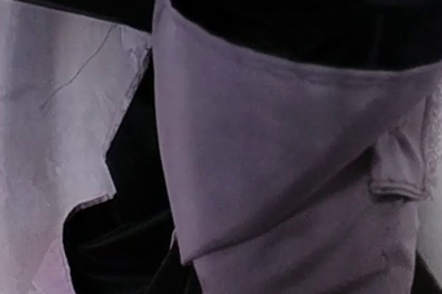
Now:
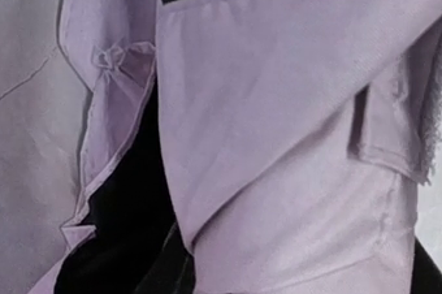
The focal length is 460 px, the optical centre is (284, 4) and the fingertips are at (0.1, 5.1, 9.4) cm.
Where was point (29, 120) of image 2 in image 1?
[96, 83]
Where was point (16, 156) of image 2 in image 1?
[88, 110]
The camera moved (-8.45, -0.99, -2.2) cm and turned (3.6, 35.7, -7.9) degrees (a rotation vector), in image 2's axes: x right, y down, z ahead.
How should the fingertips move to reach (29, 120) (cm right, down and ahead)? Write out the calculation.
Match in image 1: (96, 83)
Lens distortion: large, but it mostly cancels out here
Without the rotation = (96, 83) rotated by (-3.6, -35.7, 7.9) degrees = (-485, 108)
Disparity in x = -485 − 29 = -514 px
Pixels from centre = -485 − 284 = -769 px
Depth = (focal length × move right − pixels from centre × move ahead) ÷ disparity = (460 × (-8.45) − (-769) × (-2.2)) ÷ (-514) = (-3887 − 1691.8) ÷ (-514) = -5578.8 ÷ (-514) = 10.9 cm
Right of the camera ≈ -6.9 cm
Down from the camera ≈ 3.1 cm
From the fingertips = (right, down, depth) − fingertips = (-6.9, 3.1, 10.9) − (0.1, 5.1, 9.4) = (-7.0, -2.0, 1.5) cm
If I closed now, would that point be between the fingertips? no
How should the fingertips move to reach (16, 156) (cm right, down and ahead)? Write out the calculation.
Match in image 1: (88, 110)
Lens distortion: large, but it mostly cancels out here
Without the rotation = (88, 110) rotated by (-3.6, -35.7, 7.9) degrees = (-525, 159)
Disparity in x = -525 − 16 = -541 px
Pixels from centre = -525 − 284 = -809 px
Depth = (focal length × move right − pixels from centre × move ahead) ÷ disparity = (460 × (-8.45) − (-809) × (-2.2)) ÷ (-541) = (-3887 − 1779.8) ÷ (-541) = -5666.8 ÷ (-541) = 10.5 cm
Right of the camera ≈ -7.3 cm
Down from the camera ≈ 4.1 cm
From the fingertips = (right, down, depth) − fingertips = (-7.3, 4.1, 10.5) − (0.1, 5.1, 9.4) = (-7.4, -1.0, 1.1) cm
If I closed now, would that point be between the fingertips? no
